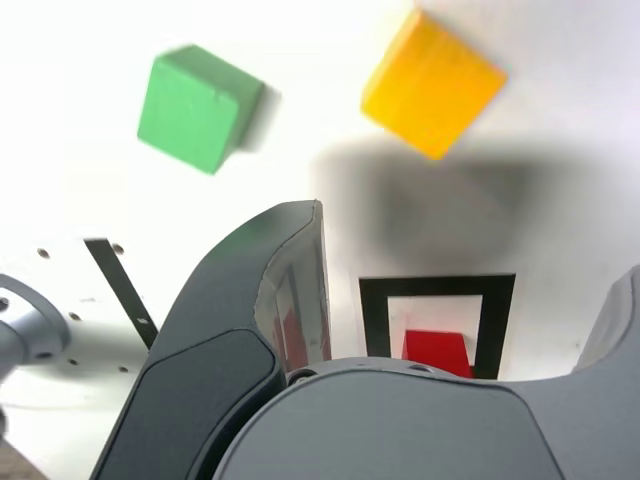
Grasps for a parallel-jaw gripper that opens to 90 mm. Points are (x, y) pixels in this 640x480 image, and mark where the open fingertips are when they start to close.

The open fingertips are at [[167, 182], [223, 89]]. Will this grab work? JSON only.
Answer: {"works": false, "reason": "finger_hits_object"}

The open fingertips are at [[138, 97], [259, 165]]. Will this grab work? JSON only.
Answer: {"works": true}

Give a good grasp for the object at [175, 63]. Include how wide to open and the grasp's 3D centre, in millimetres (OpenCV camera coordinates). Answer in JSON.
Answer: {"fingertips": [[140, 46], [291, 113]], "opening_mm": 77, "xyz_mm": [-48, -77, 188]}

